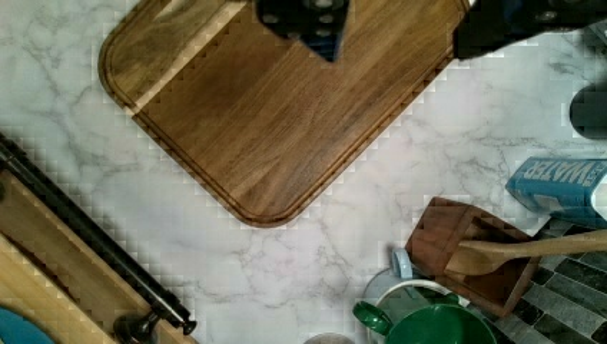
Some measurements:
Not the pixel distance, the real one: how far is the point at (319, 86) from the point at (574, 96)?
approximately 12.9 in
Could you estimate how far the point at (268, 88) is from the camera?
approximately 21.0 in
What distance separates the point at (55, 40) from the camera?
approximately 21.2 in
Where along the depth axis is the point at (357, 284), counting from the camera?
approximately 21.9 in
